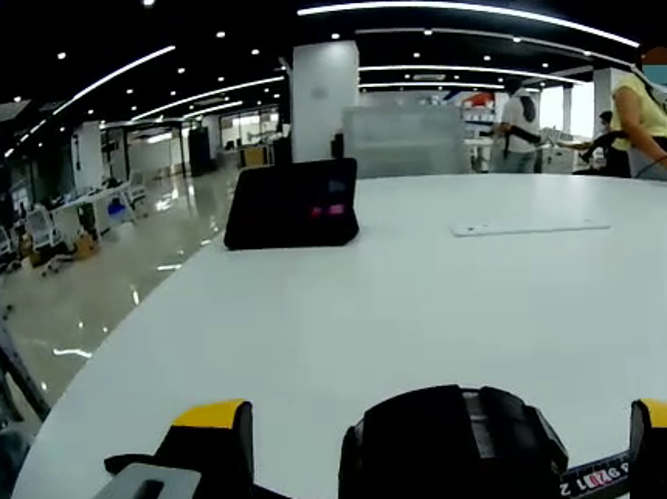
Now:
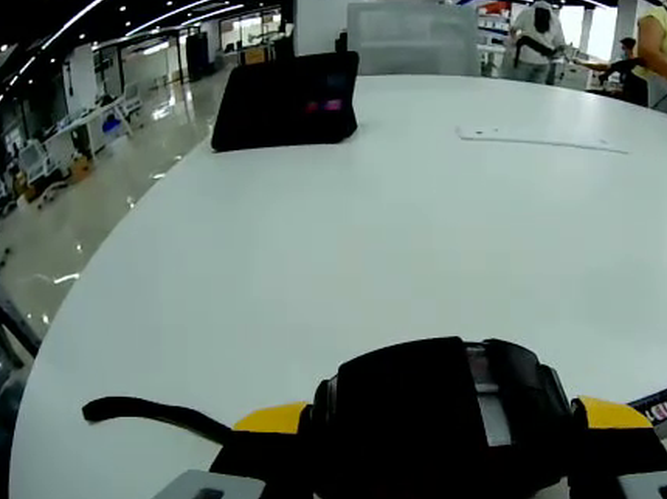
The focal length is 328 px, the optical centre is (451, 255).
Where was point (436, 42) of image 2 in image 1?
[427, 142]
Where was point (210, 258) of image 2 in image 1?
[228, 348]
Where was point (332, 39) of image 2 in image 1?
[328, 140]
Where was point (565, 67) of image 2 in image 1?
[551, 151]
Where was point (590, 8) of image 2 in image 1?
[568, 87]
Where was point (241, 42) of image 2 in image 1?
[240, 140]
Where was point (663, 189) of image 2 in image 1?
[652, 254]
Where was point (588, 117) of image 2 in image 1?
[577, 199]
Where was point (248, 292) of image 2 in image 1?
[267, 380]
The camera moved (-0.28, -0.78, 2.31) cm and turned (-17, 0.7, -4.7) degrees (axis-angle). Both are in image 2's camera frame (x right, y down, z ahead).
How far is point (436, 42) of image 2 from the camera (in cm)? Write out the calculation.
Match in image 1: (427, 142)
Lens distortion: too large to triangulate
Estimated depth: about 99.5 cm
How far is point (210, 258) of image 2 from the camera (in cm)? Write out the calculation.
Match in image 1: (228, 348)
Lens distortion: too large to triangulate
Estimated depth: about 22.4 cm
